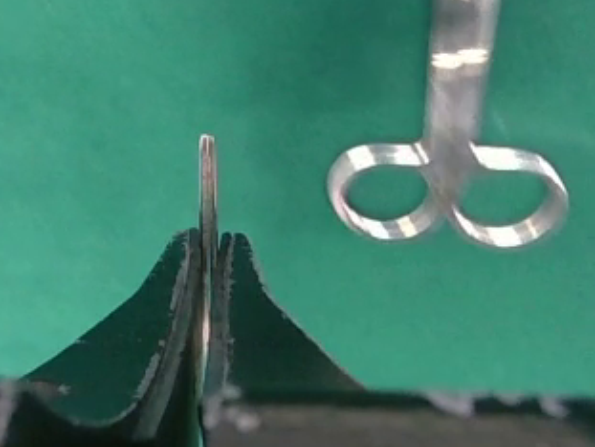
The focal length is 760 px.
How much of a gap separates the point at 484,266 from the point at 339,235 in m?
0.038

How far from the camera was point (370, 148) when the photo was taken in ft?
0.563

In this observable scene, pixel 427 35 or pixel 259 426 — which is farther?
pixel 427 35

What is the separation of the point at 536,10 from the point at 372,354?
12.1cm

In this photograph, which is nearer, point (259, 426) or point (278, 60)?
point (259, 426)

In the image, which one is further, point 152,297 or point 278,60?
point 278,60

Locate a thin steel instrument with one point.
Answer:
(205,186)

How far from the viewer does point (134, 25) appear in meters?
0.154

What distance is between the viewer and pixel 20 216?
0.669 ft

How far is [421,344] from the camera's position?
224mm

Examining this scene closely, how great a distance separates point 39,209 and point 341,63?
96 millimetres

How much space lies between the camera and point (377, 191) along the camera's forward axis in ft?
0.596

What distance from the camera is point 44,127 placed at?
0.586ft

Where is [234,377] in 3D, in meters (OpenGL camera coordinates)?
(-0.007, -0.016, -0.080)

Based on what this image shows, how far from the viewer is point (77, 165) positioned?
18.7 cm

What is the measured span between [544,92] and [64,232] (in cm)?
13.0

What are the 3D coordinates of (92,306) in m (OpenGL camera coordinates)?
(-0.063, -0.026, -0.231)

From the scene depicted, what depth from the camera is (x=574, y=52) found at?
0.148 m
